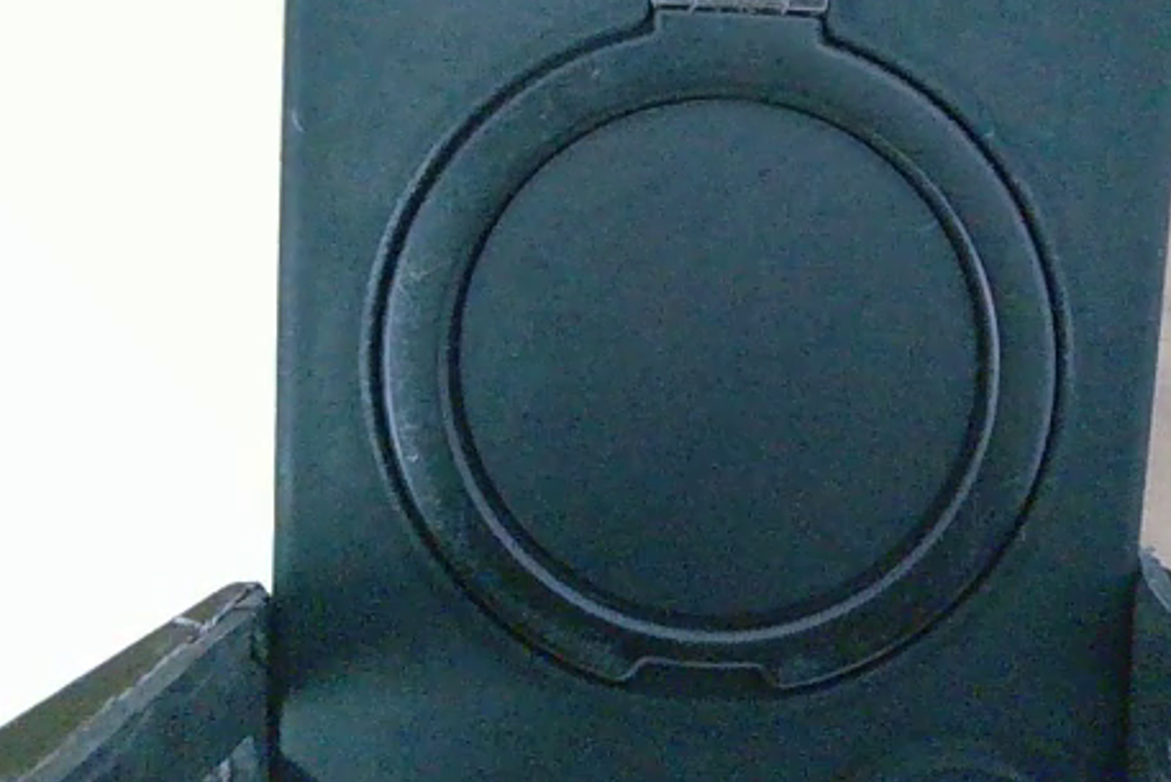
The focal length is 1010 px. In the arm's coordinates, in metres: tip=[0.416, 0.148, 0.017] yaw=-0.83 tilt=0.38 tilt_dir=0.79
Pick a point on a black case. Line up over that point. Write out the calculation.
Black case: pixel (718, 337)
Going straight down, the gripper lands at: (696, 633)
Error right in the image ≈ 0.002 m
Error up in the image ≈ 0.030 m
Image right, in the arm's axes = (cos(yaw), sin(yaw)) = (cos(-0.83), sin(-0.83)) = (0.675, -0.738)
Image up, in the arm's axes = (-sin(yaw), cos(yaw)) = (0.738, 0.675)
Move = error right · image right + error up · image up = 0.002 · (0.675, -0.738) + 0.030 · (0.738, 0.675) = (0.023, 0.019) m
Target = tip + move = (0.416, 0.148) + (0.023, 0.019) = (0.439, 0.167) m
Length of the move = √(0.023² + 0.019²) = 0.030 m
Lined up to begin with (within 0.02 m)? 0.030 ≥ 0.02, so no
